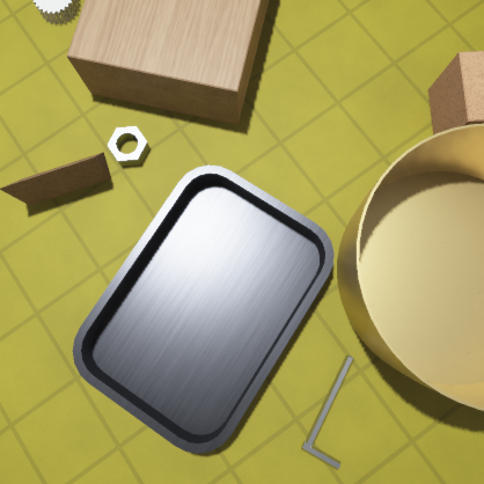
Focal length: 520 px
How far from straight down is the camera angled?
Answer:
8 degrees.
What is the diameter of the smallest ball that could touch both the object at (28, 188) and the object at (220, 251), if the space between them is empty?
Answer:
0.052m.
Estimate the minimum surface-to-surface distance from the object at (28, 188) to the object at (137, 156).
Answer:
0.006m.
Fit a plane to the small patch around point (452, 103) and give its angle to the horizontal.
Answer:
90 degrees.
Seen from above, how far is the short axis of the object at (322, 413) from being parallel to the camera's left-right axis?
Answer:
26 degrees.
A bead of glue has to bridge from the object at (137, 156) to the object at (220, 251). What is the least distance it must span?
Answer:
0.039m.
